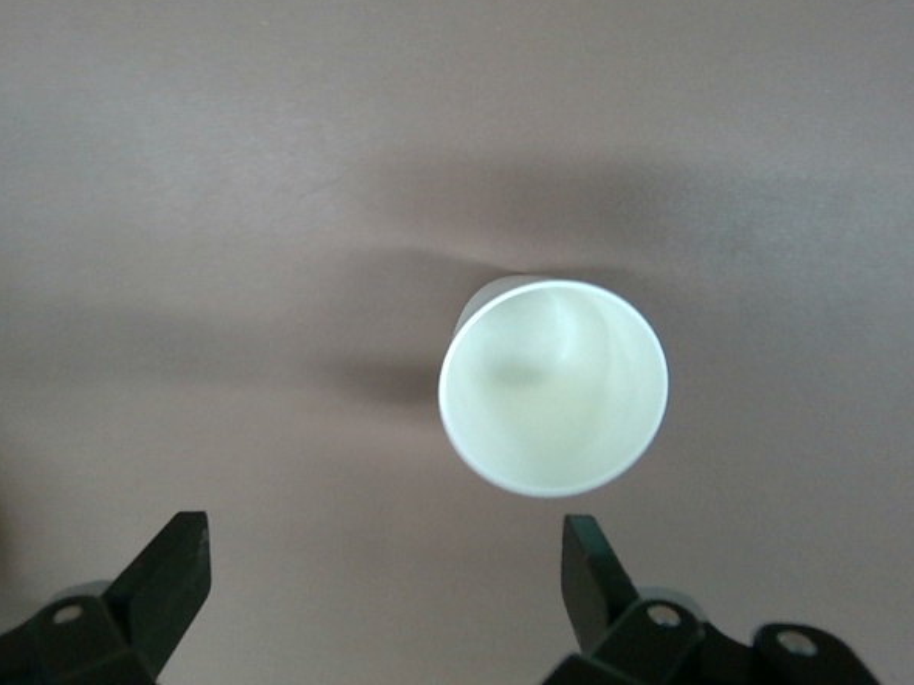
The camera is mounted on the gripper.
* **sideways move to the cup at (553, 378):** right 71 millimeters
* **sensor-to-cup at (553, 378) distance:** 282 millimeters
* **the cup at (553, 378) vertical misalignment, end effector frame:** up 24 millimeters
